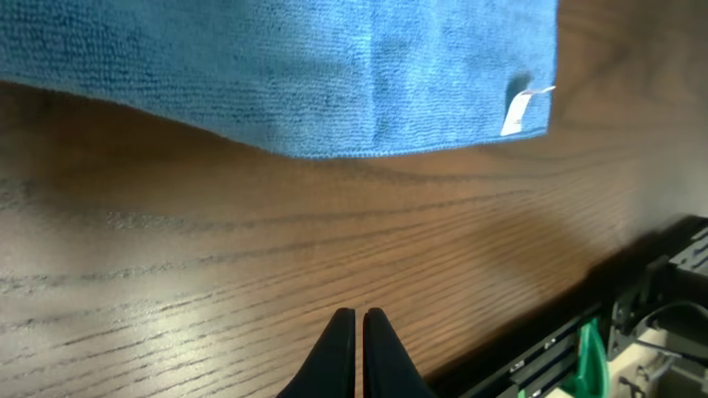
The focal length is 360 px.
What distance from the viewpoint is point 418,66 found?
0.586 ft

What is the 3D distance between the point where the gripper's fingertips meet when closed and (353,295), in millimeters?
95

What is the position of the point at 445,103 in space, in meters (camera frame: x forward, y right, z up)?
(0.193, 0.048, 0.052)

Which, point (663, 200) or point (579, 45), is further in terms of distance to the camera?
point (663, 200)

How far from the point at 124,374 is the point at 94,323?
0.024 meters

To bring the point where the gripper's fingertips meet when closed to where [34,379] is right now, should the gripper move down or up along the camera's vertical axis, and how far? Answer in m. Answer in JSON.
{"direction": "down", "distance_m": 0.027}

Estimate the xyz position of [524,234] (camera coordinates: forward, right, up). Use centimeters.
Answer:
(26.8, 12.6, -2.6)

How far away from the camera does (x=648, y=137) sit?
36.2cm

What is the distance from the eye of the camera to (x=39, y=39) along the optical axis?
91 mm

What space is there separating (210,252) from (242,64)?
74 millimetres

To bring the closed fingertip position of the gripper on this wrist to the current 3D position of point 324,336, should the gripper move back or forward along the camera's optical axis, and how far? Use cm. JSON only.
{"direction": "back", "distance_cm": 2.1}

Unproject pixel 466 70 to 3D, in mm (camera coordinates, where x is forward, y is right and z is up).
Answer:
(198, 60, 71)

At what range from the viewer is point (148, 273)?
13.3 cm

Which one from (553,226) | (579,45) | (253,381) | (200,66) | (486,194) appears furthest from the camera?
(553,226)

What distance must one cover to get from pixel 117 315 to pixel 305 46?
0.404ft

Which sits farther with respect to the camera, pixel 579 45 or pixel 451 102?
pixel 579 45

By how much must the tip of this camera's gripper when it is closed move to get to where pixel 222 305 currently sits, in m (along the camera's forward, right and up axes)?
(0.056, -0.056, -0.011)

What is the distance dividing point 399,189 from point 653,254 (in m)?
0.354

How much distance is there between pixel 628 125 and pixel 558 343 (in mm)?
211

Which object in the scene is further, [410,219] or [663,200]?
[663,200]

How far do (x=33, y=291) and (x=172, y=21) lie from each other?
0.098m

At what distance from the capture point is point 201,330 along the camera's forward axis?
0.148 meters

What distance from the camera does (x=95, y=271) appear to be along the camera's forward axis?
12.4 centimetres

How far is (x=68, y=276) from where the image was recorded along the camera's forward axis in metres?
0.120

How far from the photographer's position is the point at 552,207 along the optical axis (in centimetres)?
28.3

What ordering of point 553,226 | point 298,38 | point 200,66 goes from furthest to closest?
point 553,226
point 298,38
point 200,66

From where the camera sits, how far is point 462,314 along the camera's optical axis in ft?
0.800
